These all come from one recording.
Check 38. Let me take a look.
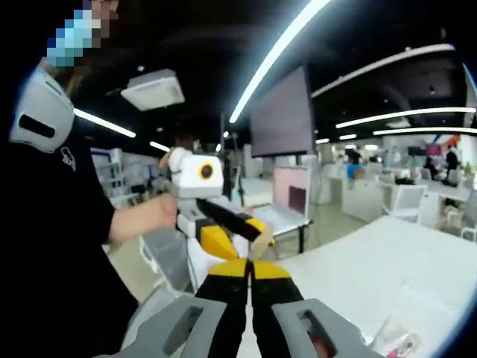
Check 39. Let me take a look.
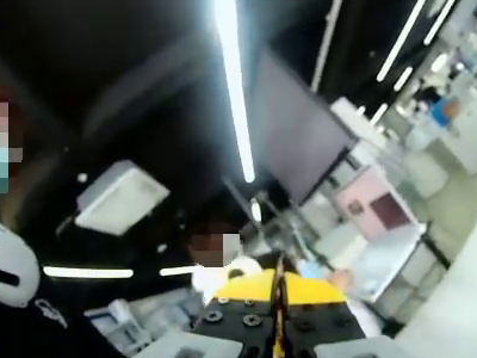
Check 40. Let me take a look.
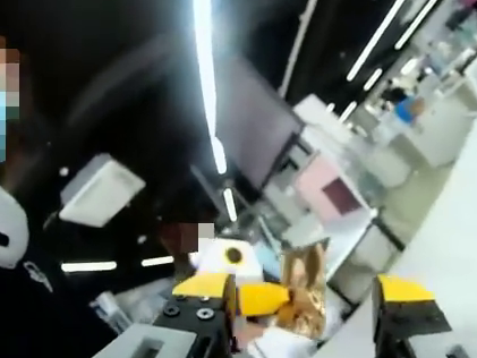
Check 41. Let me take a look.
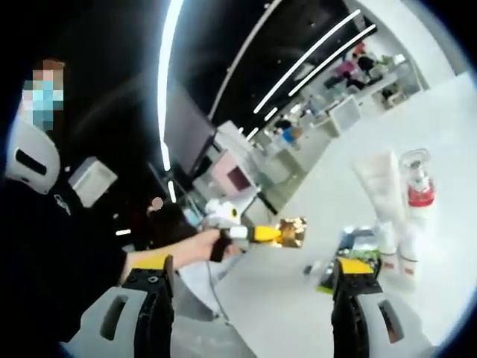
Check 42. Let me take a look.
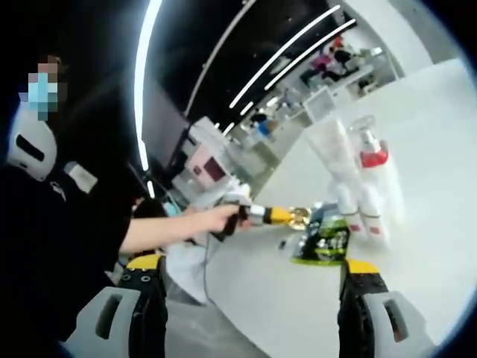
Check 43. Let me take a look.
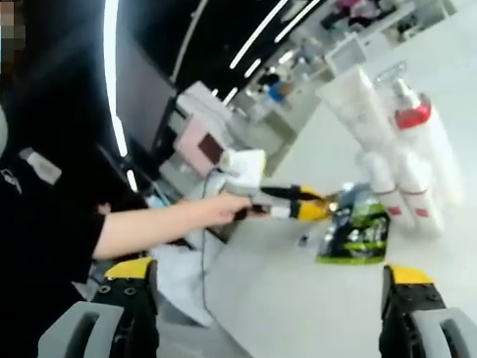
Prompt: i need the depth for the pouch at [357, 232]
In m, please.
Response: 0.25 metres

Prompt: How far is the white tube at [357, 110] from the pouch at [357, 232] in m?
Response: 0.17 metres

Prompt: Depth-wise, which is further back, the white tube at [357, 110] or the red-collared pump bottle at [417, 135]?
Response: the white tube

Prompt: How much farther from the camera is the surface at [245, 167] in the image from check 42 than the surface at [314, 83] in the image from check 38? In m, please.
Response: 1.37 metres

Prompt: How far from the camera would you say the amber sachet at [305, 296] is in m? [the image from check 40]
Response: 0.13 metres

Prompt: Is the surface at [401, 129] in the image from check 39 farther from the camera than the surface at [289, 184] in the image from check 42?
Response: yes

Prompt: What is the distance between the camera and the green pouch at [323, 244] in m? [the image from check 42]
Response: 0.26 metres

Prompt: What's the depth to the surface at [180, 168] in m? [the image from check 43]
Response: 5.31 metres

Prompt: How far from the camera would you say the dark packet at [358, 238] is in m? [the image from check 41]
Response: 0.26 metres

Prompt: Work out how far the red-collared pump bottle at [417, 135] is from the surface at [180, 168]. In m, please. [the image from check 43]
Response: 5.45 metres

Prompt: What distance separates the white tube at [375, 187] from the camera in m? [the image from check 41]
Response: 0.14 metres

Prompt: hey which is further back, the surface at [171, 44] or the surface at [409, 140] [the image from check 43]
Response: the surface at [171, 44]

